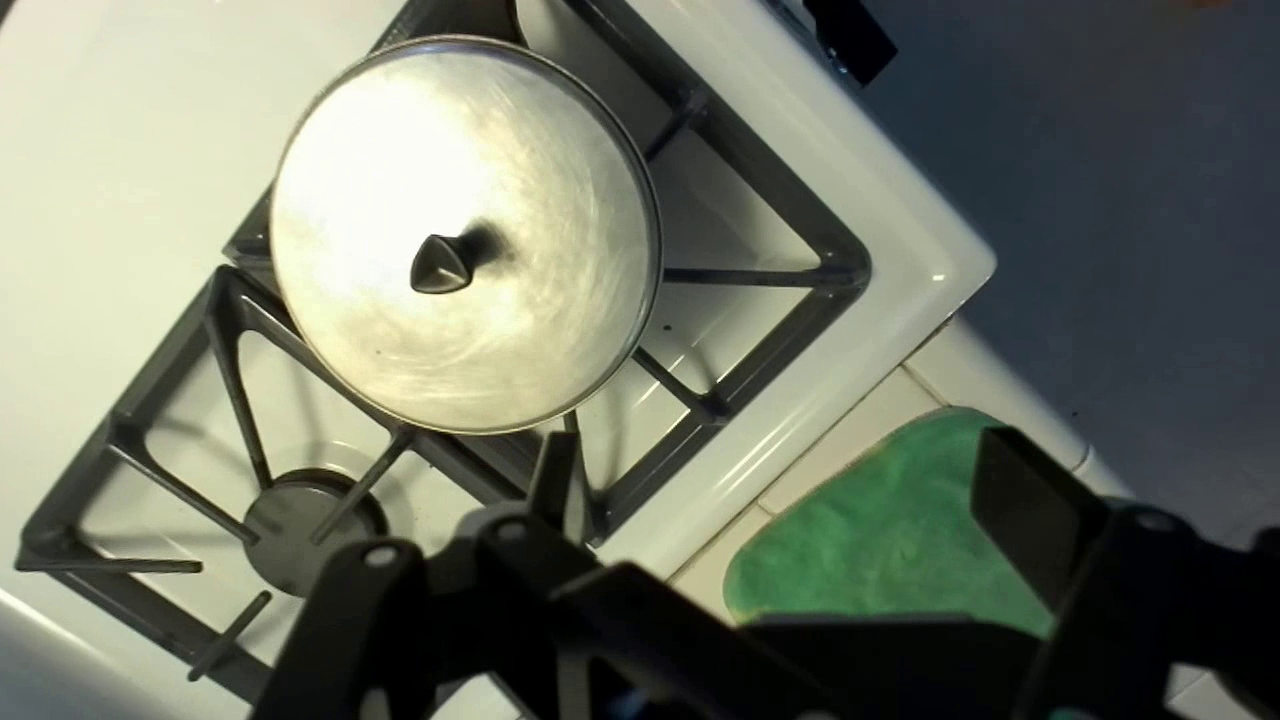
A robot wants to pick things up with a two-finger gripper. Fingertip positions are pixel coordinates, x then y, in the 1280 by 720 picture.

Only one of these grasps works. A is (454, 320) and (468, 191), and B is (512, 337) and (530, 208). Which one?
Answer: A

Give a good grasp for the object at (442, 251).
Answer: [[422, 207], [488, 302]]

